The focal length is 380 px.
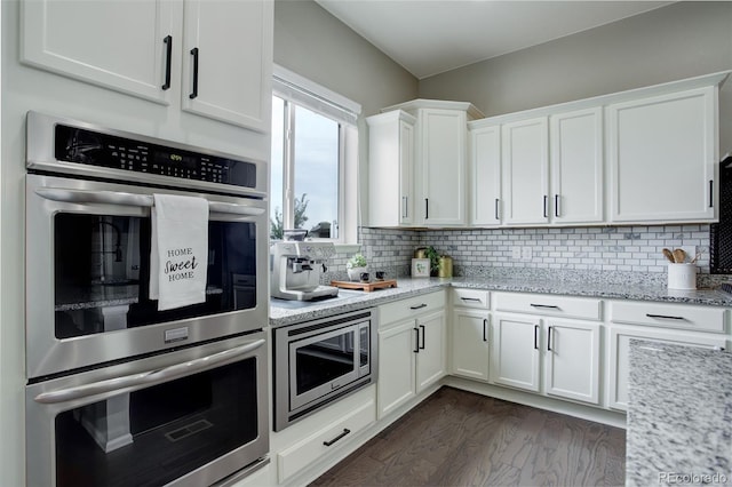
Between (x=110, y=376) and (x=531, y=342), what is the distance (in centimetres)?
265

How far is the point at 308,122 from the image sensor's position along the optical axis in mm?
2908

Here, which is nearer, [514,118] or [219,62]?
[219,62]

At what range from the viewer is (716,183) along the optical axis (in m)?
2.47

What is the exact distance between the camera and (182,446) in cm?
131

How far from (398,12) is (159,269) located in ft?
8.87

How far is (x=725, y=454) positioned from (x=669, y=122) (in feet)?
9.40

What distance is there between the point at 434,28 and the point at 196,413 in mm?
3222

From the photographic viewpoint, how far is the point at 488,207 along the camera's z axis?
3.36 m

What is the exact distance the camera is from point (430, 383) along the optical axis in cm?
290

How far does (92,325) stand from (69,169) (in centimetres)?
44

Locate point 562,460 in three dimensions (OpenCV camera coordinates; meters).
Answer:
(1.13, 1.25, 2.17)

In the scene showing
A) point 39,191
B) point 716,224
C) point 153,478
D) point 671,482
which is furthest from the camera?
point 716,224

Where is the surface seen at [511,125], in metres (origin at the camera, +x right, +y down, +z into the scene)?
(1.25, -1.02, 3.24)

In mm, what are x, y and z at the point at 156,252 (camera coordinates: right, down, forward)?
(-664, 27, 1193)

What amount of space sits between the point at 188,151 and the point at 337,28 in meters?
2.25

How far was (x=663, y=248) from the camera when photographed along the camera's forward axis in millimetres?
2826

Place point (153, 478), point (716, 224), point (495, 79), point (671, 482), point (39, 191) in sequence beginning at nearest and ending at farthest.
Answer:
point (671, 482)
point (39, 191)
point (153, 478)
point (716, 224)
point (495, 79)

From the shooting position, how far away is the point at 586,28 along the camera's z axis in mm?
3191

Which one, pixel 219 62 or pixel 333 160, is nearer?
pixel 219 62

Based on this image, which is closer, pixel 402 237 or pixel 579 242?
pixel 579 242

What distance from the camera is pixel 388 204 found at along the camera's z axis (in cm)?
330

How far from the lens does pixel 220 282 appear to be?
1422mm
